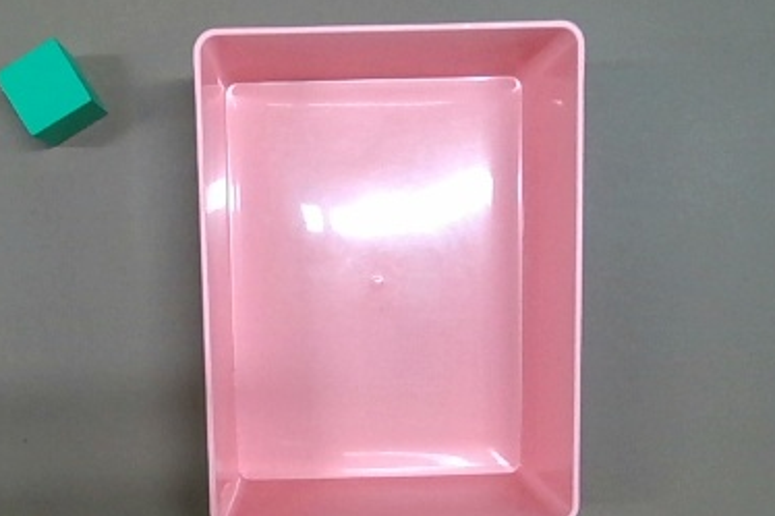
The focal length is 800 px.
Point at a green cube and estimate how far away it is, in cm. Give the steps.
Location: (48, 92)
Edges: (25, 55), (75, 133)
Apparent span = √((75 − 25)² + (133 − 55)²) = 93 px
True span ≈ 6.1 cm
Distance = focal length × true span ÷ apparent span = 800 × 6.1 ÷ 93 = 52.5 cm
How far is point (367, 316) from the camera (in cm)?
60.8
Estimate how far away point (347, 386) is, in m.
0.61
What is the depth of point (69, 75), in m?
0.54
